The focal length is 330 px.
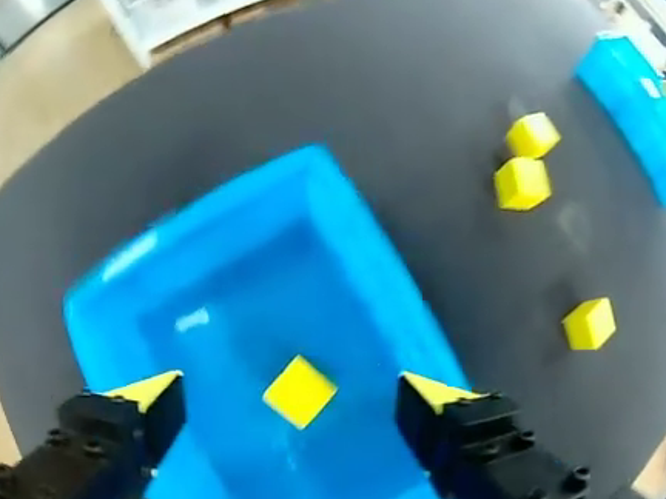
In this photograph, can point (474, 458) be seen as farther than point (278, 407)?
No

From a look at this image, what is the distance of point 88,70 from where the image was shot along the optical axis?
1151 millimetres

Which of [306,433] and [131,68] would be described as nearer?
[306,433]

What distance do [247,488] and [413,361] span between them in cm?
14.4

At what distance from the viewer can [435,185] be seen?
237mm

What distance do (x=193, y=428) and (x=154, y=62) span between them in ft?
4.965

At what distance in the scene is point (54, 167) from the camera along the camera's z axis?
8.95 inches

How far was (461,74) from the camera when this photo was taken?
269 millimetres

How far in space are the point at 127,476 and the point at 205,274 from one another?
15.9cm

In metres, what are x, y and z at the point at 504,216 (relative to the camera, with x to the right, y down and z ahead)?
(0.139, -0.027, 0.234)

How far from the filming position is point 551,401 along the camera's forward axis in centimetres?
19.9

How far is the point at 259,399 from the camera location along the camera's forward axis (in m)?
0.191

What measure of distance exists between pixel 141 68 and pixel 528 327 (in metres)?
1.658

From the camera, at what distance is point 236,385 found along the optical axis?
0.193 m

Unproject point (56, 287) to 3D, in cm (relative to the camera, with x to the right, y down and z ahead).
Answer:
(-23.4, 3.1, 20.1)

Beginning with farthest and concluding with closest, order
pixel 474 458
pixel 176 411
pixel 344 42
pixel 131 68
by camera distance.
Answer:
pixel 131 68
pixel 344 42
pixel 176 411
pixel 474 458

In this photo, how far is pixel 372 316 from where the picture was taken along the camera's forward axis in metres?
0.203

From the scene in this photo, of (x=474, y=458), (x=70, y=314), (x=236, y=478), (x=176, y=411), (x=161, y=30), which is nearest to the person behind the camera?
(x=474, y=458)

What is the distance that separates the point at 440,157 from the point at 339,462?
23.6cm

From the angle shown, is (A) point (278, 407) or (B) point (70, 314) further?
(A) point (278, 407)

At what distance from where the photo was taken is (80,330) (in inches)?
5.36

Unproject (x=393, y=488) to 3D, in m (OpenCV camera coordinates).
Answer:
(0.049, 0.165, 0.178)

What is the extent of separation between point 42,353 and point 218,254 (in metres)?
0.197
